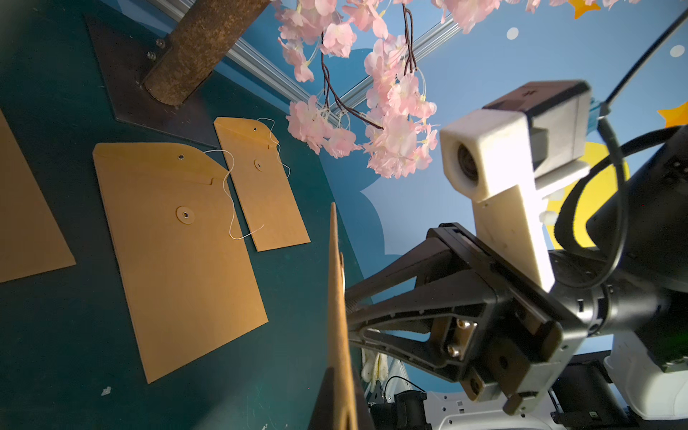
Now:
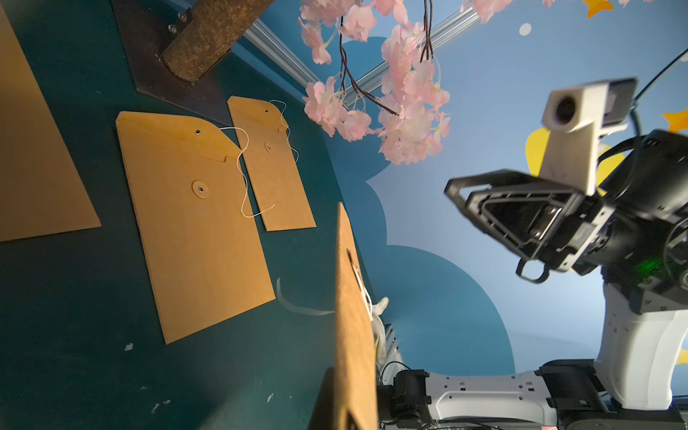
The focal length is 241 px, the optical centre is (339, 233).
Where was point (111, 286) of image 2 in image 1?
[87, 327]
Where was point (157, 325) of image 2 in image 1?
[138, 364]
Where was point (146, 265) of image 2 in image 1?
[126, 301]
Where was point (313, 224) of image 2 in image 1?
[307, 239]
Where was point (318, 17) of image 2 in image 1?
[297, 36]
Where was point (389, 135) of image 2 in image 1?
[376, 151]
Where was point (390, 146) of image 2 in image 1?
[378, 160]
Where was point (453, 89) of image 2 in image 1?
[440, 99]
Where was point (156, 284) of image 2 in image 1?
[136, 320]
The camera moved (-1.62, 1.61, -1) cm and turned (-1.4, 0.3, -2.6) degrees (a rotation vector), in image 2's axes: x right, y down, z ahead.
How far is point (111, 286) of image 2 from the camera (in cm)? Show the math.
Same point in image 1: (87, 327)
Lens distortion: small, but non-square pixels can throw off triangulation
Estimated depth ≈ 22.1 cm
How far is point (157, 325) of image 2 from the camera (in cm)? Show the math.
Same point in image 1: (138, 364)
Lens distortion: small, but non-square pixels can throw off triangulation
Estimated depth ≈ 24.2 cm
